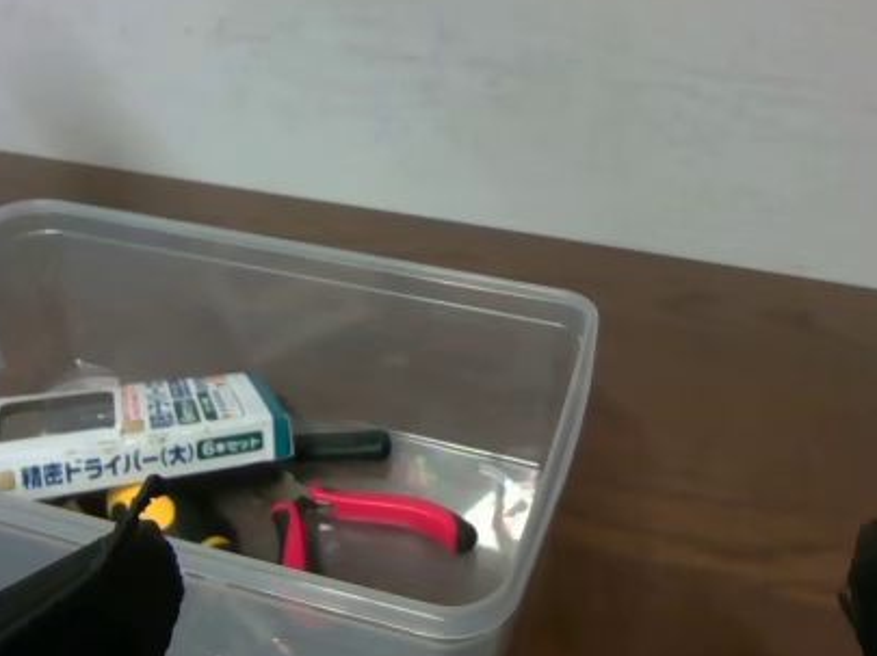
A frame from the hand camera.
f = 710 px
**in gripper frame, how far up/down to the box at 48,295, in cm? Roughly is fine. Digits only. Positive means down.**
7

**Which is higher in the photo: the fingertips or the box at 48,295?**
the box at 48,295

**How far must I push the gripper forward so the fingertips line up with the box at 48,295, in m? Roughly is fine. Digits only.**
0.28

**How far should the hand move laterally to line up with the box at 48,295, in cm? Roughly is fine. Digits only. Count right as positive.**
-25

